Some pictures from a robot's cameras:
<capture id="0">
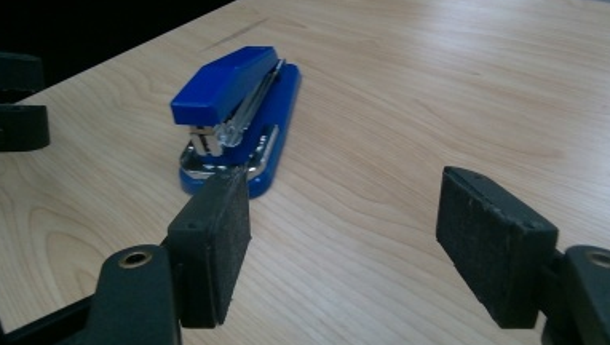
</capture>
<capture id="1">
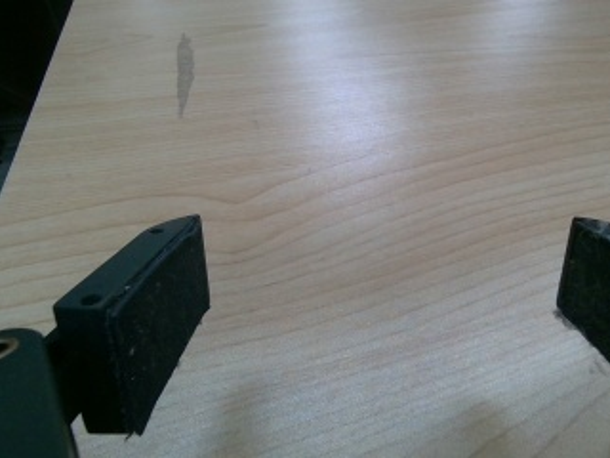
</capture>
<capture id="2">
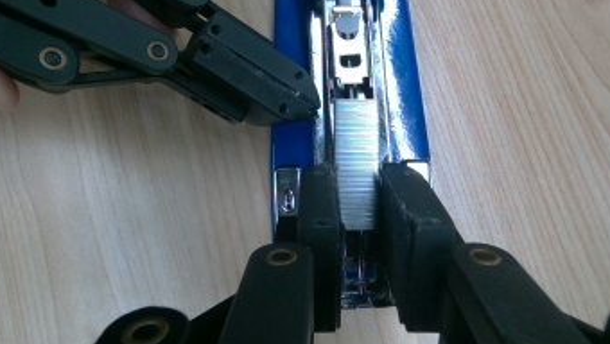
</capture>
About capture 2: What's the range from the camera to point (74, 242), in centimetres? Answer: 15.0
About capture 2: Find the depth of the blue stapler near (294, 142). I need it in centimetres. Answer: 13.7
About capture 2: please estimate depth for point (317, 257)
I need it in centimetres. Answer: 7.0
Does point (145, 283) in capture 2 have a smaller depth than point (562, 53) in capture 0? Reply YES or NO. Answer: YES.
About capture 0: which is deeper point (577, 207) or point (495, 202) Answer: point (577, 207)
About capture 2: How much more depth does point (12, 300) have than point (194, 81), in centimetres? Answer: 3.7
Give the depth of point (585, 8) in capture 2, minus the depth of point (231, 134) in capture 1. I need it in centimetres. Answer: -4.6
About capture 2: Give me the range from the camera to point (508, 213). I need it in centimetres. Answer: 14.2
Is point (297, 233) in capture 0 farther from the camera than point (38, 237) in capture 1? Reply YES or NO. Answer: YES.
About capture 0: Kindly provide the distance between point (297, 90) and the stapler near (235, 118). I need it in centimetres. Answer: 8.5
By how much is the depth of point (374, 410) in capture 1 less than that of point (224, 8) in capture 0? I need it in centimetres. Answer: 29.8
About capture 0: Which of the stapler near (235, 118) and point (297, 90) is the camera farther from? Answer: point (297, 90)
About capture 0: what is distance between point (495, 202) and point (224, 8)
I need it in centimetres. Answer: 41.1
